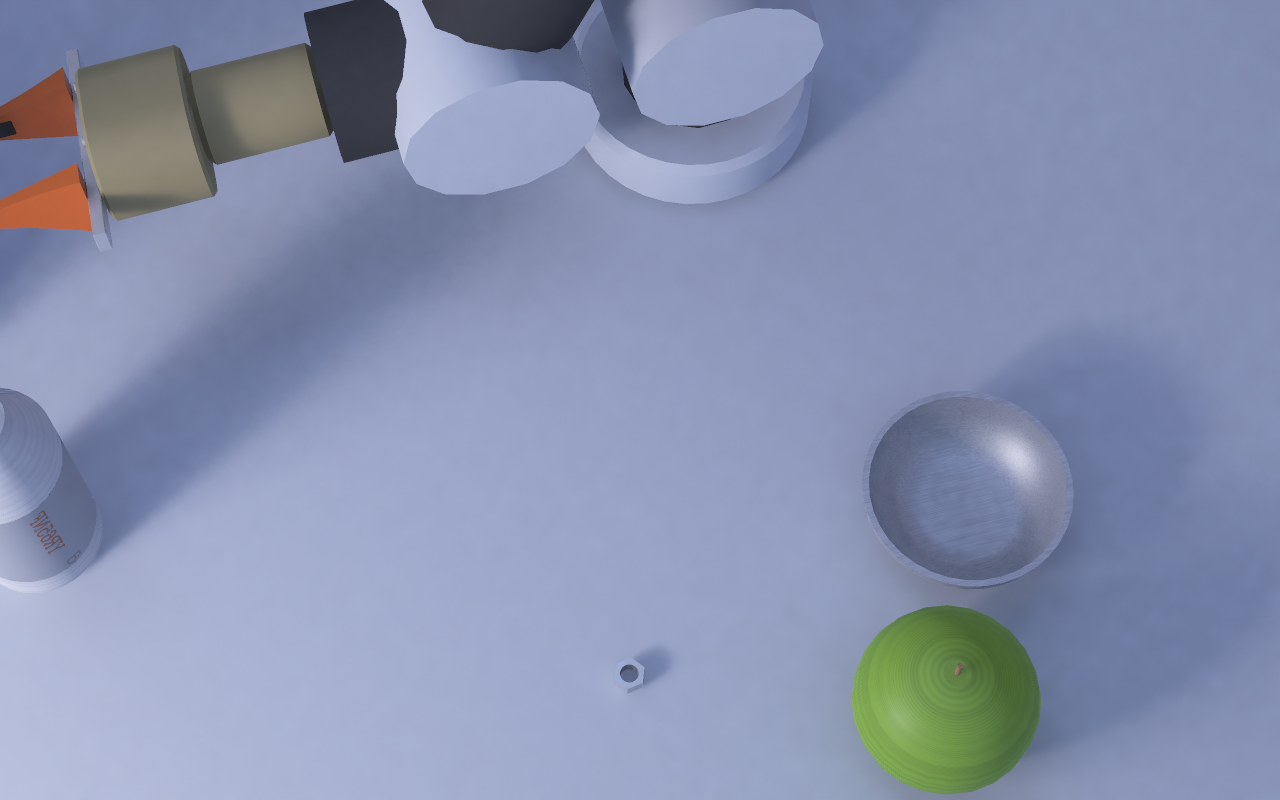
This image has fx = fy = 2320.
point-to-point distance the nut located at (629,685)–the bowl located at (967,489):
18.4 cm
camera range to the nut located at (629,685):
103.4 cm
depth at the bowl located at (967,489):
107.7 cm
